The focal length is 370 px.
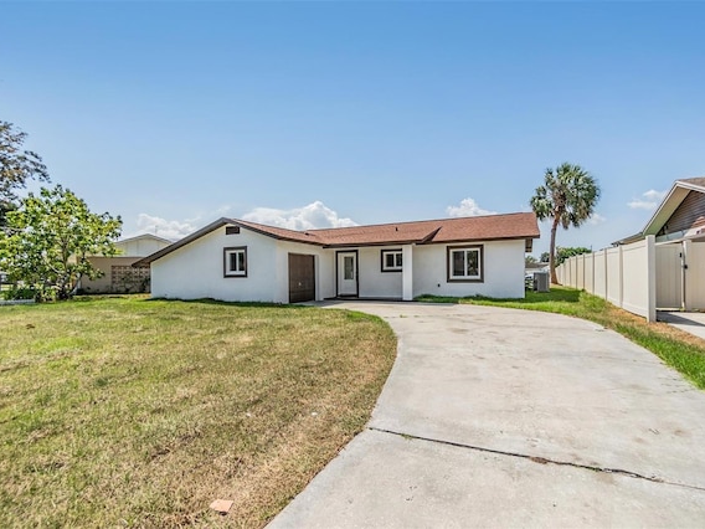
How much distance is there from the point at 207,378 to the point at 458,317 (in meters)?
7.58

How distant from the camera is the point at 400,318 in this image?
10588 millimetres

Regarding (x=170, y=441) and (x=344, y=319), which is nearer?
(x=170, y=441)

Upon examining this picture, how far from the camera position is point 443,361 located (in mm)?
5807

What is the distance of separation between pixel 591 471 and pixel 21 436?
476 centimetres

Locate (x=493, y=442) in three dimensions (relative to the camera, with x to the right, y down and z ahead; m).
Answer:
(1.22, 1.54, 3.19)

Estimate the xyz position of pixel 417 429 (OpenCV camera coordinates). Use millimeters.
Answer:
(615, 1551, 3491)

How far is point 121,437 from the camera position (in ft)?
10.8

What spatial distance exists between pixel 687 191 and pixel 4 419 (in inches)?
762

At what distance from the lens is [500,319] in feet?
33.0

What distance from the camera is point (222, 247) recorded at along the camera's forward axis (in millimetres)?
16630

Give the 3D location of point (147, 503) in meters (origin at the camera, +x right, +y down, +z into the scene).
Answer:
(-1.33, 1.55, 2.40)

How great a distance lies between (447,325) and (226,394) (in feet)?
20.0

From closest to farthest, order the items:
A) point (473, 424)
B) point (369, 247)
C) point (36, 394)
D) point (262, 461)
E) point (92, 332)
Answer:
point (262, 461) → point (473, 424) → point (36, 394) → point (92, 332) → point (369, 247)

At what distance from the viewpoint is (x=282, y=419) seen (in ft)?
12.1

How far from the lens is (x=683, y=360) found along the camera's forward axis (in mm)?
5501

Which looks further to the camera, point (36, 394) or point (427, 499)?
point (36, 394)

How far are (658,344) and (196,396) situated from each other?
299 inches

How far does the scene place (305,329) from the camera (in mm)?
8698

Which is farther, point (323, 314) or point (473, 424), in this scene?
point (323, 314)

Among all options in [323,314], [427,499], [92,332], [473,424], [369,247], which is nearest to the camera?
[427,499]

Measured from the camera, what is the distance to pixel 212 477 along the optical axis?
8.86ft

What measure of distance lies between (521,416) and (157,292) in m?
18.4
